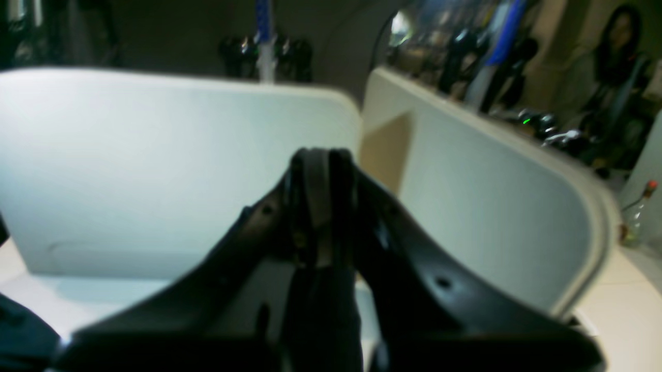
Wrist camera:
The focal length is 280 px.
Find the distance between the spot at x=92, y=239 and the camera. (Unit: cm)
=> 56.0 centimetres
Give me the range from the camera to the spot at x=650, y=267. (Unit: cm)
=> 89.9 centimetres
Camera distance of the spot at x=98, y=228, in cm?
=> 55.0 centimetres
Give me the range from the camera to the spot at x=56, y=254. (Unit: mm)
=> 574 millimetres
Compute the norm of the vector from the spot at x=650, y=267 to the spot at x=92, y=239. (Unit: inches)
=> 61.4 inches
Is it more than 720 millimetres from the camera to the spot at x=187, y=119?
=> No
